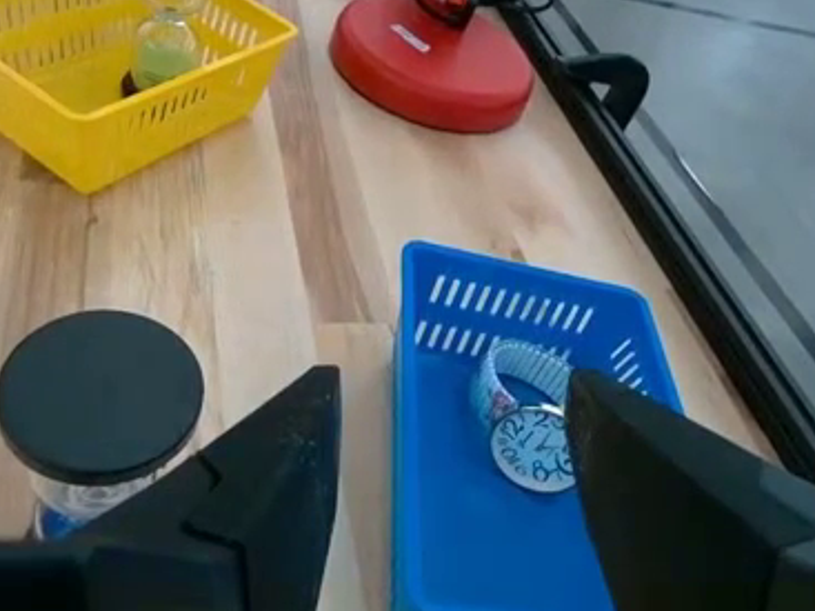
**Question:** Would the pale dial near (531, 447) remain out ahead of the end effector after it moves 300 mm forward?
**Answer:** no

**Question:** I need to line up with the pale dial near (531, 447). How far sideways?
**Answer:** 47 mm to the right, more or less.

